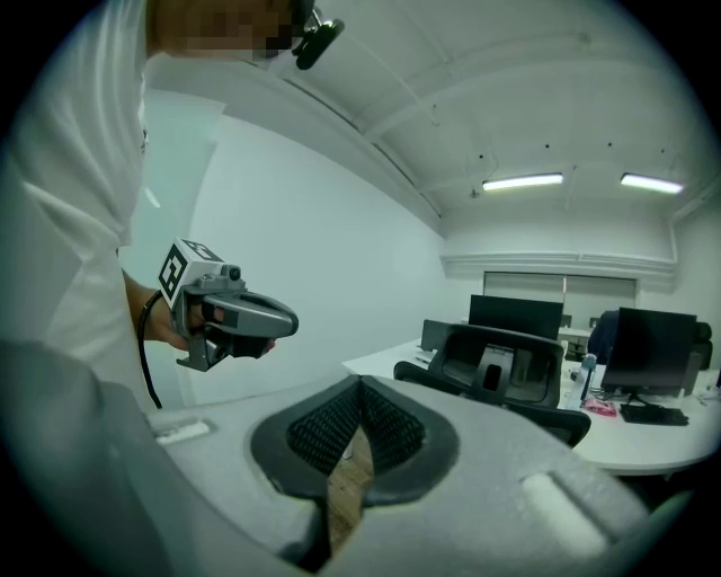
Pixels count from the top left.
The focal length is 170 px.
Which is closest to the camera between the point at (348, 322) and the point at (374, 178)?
Pretty sure it's the point at (348, 322).
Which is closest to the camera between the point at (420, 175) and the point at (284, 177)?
Pretty sure it's the point at (284, 177).
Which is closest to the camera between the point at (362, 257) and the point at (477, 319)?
Pretty sure it's the point at (477, 319).
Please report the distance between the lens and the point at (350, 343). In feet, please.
Depth: 6.8 ft.
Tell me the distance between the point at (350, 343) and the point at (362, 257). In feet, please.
It's about 3.6 ft.
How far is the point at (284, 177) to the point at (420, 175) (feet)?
Close to 10.3 ft.
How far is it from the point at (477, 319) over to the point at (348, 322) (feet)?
It comes to 4.6 ft.
